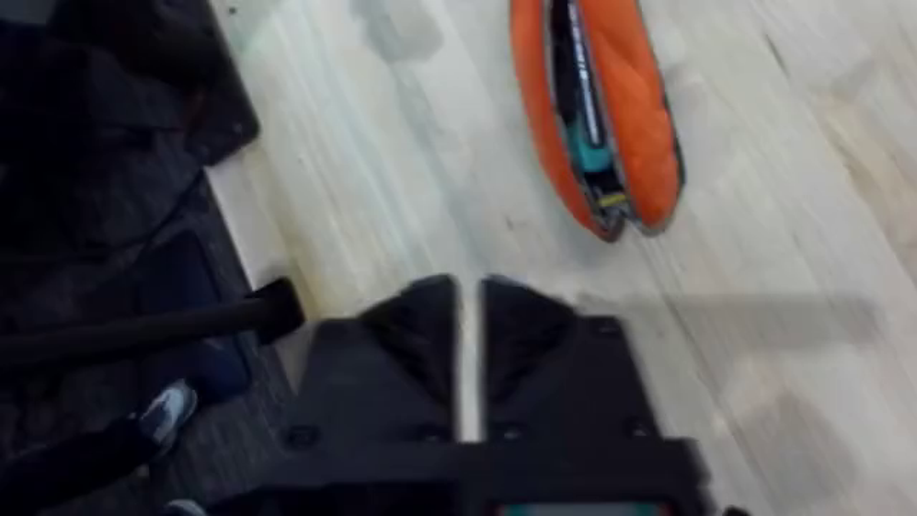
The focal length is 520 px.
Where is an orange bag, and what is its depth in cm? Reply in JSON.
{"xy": [588, 70], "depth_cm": 34.4}
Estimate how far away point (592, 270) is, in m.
0.382
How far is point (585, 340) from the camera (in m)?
0.142
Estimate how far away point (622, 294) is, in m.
0.375
